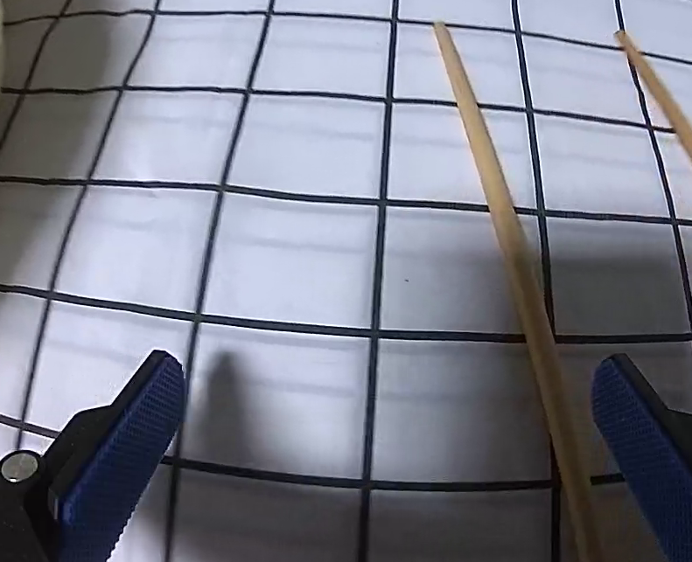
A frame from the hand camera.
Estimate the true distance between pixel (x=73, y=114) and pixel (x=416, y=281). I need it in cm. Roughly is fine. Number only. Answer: 13
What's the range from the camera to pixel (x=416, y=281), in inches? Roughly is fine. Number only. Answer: 6
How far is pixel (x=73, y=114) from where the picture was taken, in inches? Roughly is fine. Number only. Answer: 7
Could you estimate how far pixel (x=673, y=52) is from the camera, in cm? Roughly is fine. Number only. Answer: 18
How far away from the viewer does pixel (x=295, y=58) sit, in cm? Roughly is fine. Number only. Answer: 17
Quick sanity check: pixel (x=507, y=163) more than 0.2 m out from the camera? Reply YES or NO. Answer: NO
